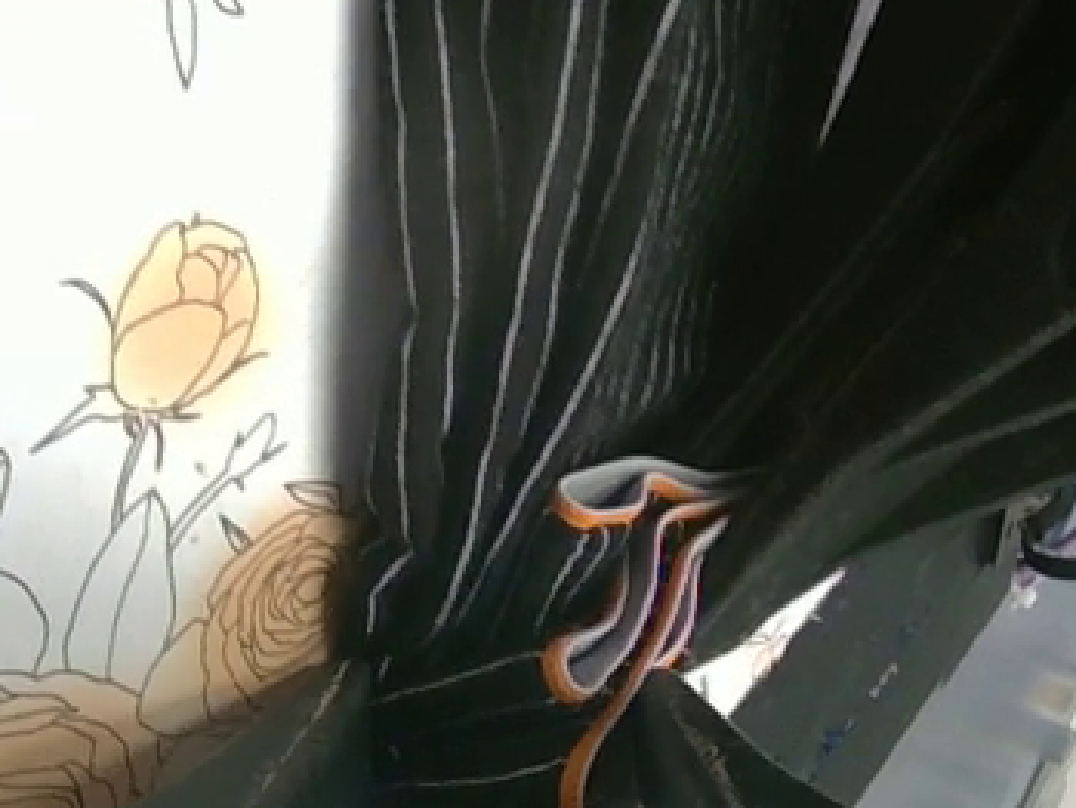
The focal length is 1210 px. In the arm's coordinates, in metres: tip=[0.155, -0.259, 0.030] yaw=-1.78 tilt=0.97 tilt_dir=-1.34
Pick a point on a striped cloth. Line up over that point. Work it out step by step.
Striped cloth: pixel (624, 7)
Spot straight below the gripper: (494, 690)
Gap right in the image ≈ 0.023 m
Gap up in the image ≈ 0.076 m
Image right, in the arm's axes = (cos(yaw), sin(yaw)) = (cos(-1.78), sin(-1.78)) = (-0.208, -0.978)
Image up, in the arm's axes = (-sin(yaw), cos(yaw)) = (0.978, -0.208)
Move = gap right * image right + gap up * image up = 0.023 * (-0.208, -0.978) + 0.076 * (0.978, -0.208) = (0.070, -0.038) m
Target = tip + move = (0.155, -0.259) + (0.070, -0.038) = (0.225, -0.297) m
Length of the move = sqrt(0.070^2 + (-0.038)^2) = 0.080 m
Lined up already (within 0.02 m)? 0.080 >= 0.02, so no
